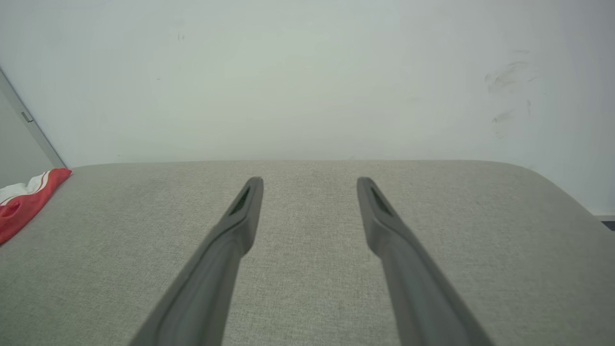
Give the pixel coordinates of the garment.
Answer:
(23,201)

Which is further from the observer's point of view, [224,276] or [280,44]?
[280,44]

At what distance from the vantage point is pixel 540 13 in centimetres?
43.1

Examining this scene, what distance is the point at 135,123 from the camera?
697 mm

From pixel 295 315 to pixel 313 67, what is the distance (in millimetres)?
502

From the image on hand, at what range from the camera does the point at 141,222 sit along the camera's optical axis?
1.119 ft

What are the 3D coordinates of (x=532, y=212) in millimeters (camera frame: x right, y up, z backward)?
(305, -57, -303)

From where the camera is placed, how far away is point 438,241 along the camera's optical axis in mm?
270

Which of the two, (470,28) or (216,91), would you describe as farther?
(216,91)

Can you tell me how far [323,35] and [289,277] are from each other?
490mm

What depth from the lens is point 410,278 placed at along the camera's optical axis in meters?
0.06

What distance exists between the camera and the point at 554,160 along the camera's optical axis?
22.65 inches

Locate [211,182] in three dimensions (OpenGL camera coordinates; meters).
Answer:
(-0.173, -0.023, -0.424)

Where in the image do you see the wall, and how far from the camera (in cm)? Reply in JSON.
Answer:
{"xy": [510, 81], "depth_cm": 50.3}

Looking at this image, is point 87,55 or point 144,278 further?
point 87,55

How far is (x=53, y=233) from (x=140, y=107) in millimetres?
442

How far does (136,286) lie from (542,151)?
34.11 inches

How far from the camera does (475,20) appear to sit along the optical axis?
17.99 inches

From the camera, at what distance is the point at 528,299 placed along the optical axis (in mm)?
208
